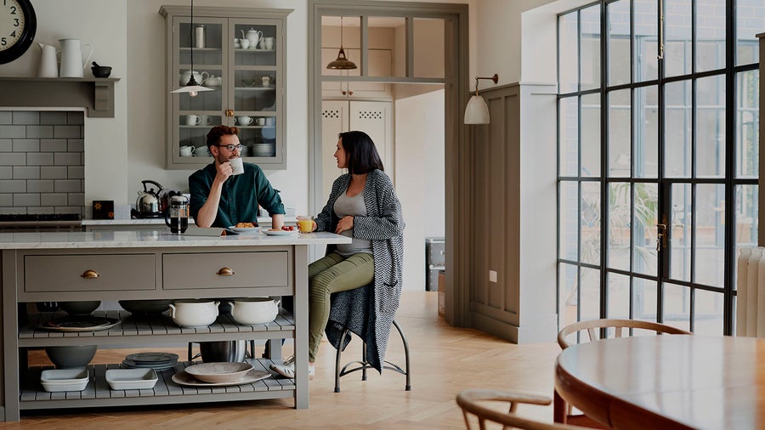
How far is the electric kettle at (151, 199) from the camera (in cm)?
657.8
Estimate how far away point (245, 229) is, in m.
4.762
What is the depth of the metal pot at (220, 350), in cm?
484.0
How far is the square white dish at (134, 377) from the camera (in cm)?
450.8
